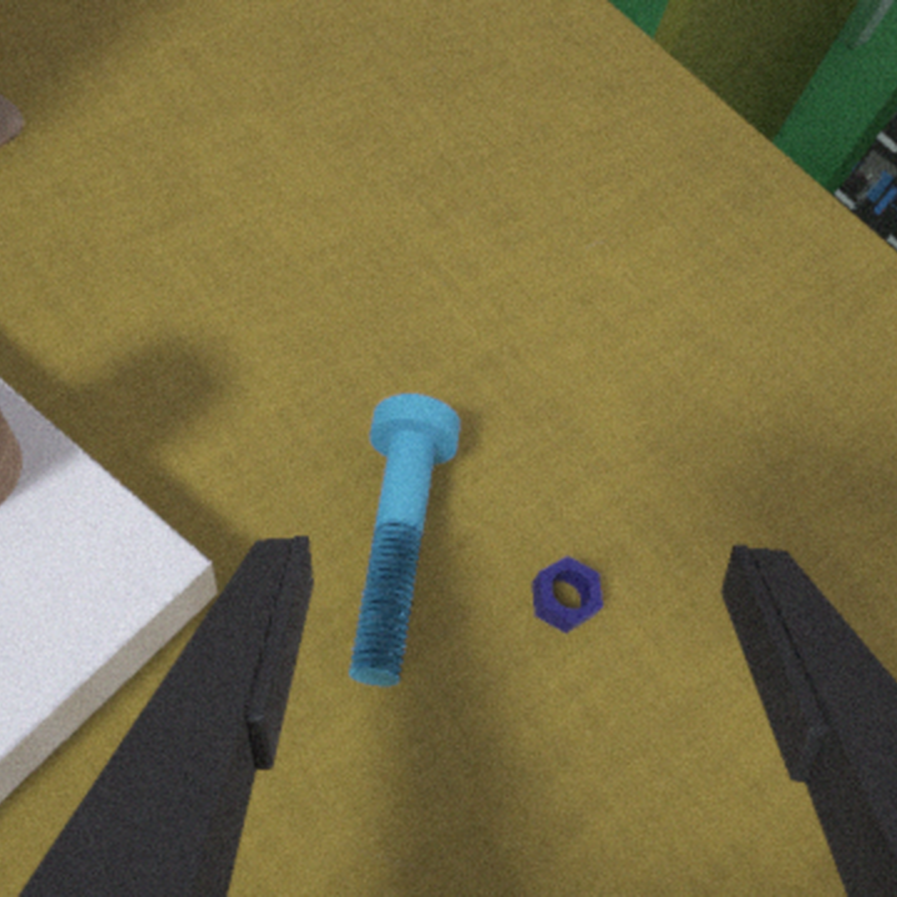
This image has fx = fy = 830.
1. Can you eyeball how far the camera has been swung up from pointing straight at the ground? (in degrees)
Roughly 31°
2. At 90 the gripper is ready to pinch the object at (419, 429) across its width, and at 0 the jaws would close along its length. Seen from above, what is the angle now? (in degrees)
Roughly 84°
